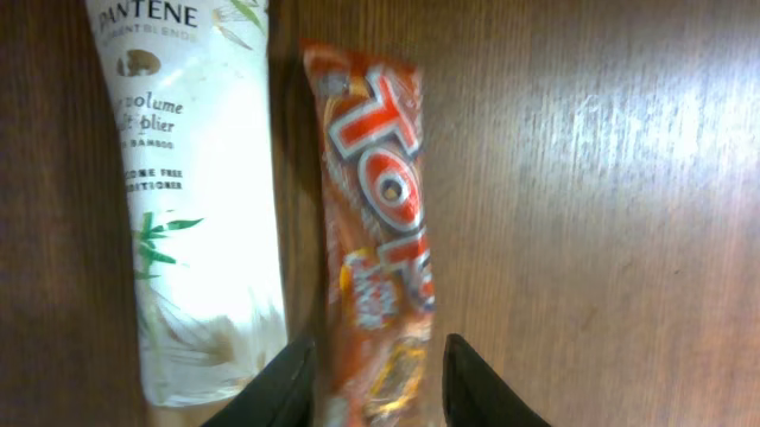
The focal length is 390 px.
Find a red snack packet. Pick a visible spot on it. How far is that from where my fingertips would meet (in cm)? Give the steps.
Where the fingertips would meet: pixel (375, 353), depth ≈ 9.5 cm
Red snack packet: pixel (365, 87), depth ≈ 13.5 cm
Forward = object depth − fingertip depth = 13.5 − 9.5 = 4.0 cm
Right of the fingertips ≈ -0.4 cm
Down from the fingertips ≈ -7.9 cm
Distance = √(forward² + right² + down²) = √(4.0² + (-0.4)² + (-7.9)²) = 8.9 cm
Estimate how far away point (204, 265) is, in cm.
11.4
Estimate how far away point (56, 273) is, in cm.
15.4
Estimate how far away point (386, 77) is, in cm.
13.7
